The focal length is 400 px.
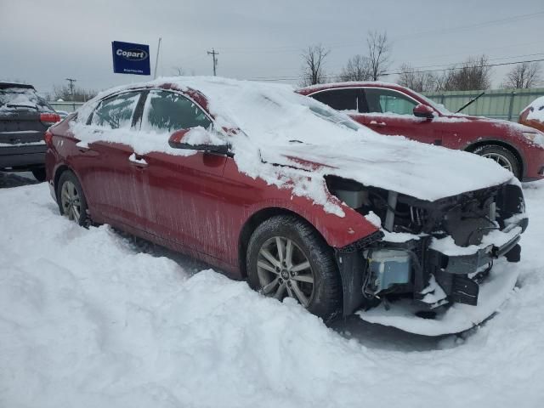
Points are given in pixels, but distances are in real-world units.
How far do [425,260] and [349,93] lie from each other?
490cm

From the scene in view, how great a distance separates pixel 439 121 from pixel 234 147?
4.30m

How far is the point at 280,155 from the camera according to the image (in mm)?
2635

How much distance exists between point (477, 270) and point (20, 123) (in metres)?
6.72

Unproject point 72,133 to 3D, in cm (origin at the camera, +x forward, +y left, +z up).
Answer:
(427, 211, 75)

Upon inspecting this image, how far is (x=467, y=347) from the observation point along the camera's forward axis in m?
2.34

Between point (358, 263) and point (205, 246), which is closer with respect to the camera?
point (358, 263)

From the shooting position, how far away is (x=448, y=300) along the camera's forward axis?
2.32 metres

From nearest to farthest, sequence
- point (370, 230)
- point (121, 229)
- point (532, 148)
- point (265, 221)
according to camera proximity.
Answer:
point (370, 230) → point (265, 221) → point (121, 229) → point (532, 148)

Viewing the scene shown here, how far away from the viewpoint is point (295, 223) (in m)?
2.45

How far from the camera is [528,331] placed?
2297mm

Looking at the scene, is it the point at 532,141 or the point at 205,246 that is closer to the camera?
the point at 205,246

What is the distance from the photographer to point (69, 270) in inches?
124

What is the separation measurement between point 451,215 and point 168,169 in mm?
2051

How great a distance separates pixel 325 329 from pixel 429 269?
685 mm

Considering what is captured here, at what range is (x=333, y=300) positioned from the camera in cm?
235

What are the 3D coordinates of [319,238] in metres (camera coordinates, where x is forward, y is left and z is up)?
(2.37, -0.28, -0.20)

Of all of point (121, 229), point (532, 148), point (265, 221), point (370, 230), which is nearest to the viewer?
point (370, 230)

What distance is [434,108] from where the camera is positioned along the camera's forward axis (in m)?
6.14

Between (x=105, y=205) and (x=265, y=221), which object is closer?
(x=265, y=221)

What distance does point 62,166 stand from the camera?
174 inches

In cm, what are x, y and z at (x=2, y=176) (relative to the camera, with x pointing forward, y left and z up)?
(782, 523, 54)

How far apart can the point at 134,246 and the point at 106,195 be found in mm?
556
